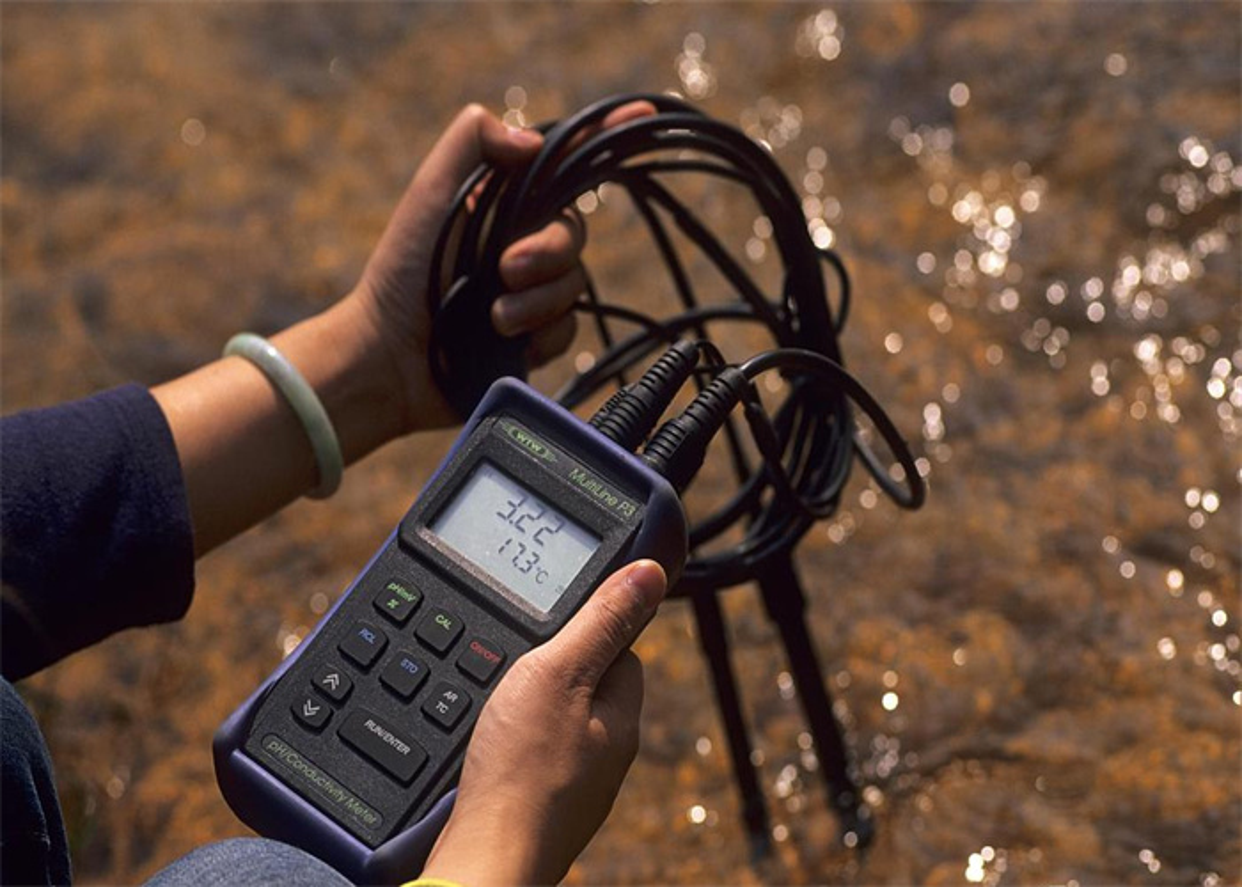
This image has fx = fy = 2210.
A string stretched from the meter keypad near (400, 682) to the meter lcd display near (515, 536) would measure 6 cm.
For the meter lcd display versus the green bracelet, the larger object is the green bracelet.
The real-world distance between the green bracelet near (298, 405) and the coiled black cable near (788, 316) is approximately 21 cm.
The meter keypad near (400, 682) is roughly 6 cm across.
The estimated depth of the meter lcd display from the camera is 77 cm.
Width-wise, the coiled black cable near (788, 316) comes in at 16 cm.
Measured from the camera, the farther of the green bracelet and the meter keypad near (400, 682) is the green bracelet.
